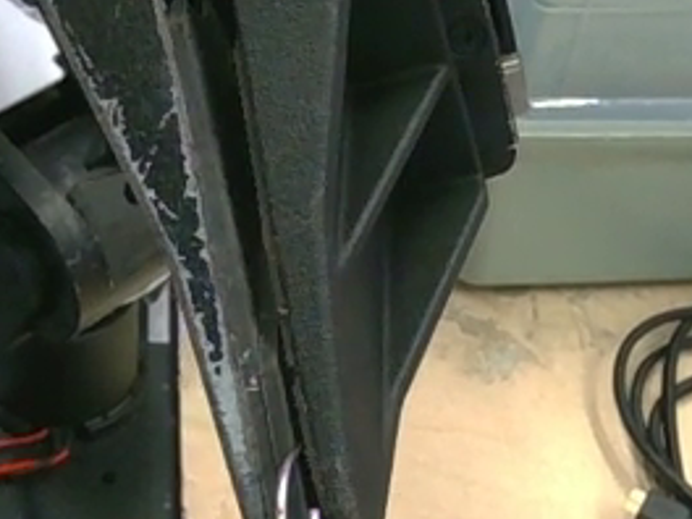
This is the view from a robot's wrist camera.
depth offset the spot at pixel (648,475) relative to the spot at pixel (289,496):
13.9 in
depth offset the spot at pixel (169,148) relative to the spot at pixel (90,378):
-11.5 in
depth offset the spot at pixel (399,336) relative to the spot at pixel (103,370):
-10.6 in
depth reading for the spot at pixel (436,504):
18.4 in
